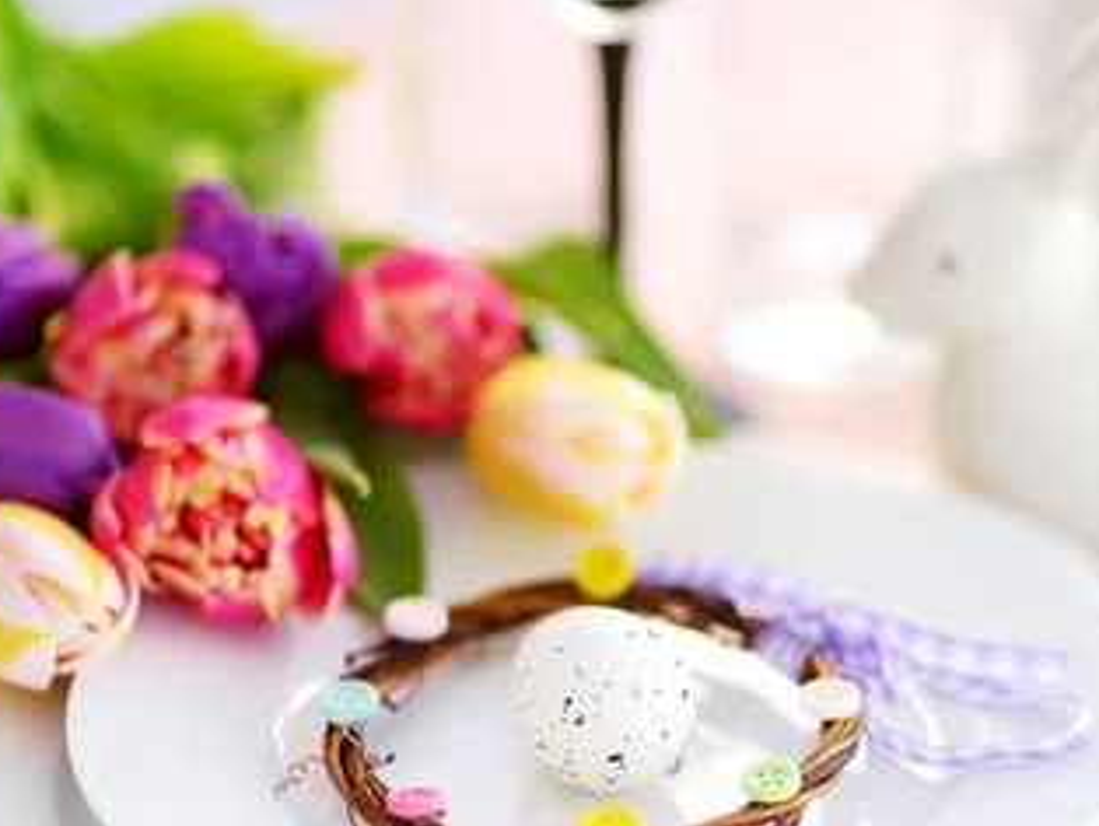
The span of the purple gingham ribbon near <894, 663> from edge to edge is 0.024 metres.
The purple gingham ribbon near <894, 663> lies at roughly 0.794 metres from the camera.
